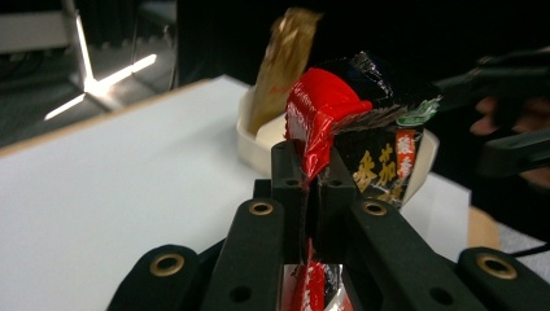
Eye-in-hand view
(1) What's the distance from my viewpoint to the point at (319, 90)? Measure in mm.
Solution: 104 mm
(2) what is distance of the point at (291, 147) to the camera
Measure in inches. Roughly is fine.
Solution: 4 in
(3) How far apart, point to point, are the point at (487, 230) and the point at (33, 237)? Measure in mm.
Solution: 560 mm
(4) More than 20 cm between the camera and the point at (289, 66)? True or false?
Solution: true
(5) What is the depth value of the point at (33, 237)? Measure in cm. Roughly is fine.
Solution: 25 cm
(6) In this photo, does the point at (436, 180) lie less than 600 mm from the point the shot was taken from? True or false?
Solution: true
